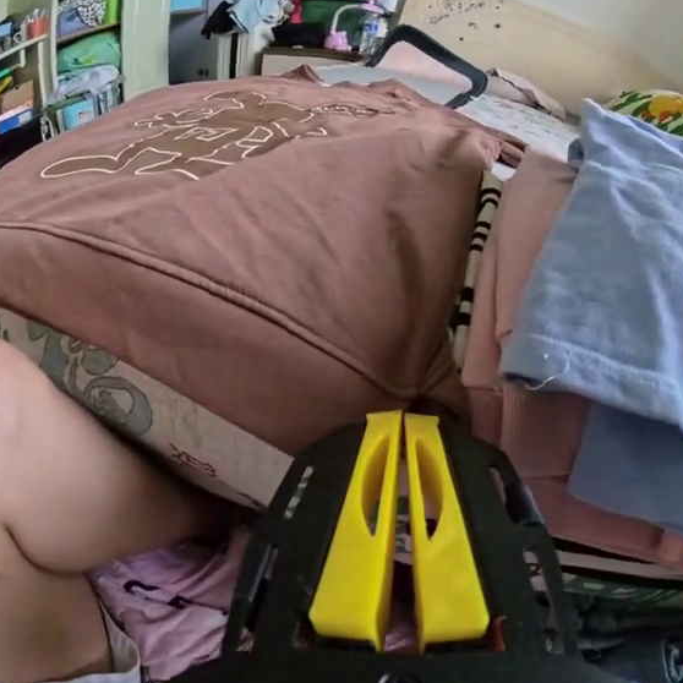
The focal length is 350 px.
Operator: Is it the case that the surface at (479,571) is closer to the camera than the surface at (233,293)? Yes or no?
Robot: yes
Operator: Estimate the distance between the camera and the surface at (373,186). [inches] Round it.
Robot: 12
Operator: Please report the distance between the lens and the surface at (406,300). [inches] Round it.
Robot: 9
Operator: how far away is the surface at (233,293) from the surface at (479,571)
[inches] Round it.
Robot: 7
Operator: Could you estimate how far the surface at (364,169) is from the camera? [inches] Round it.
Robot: 12
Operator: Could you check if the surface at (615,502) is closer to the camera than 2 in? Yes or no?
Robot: no
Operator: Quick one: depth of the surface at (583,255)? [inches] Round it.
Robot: 6
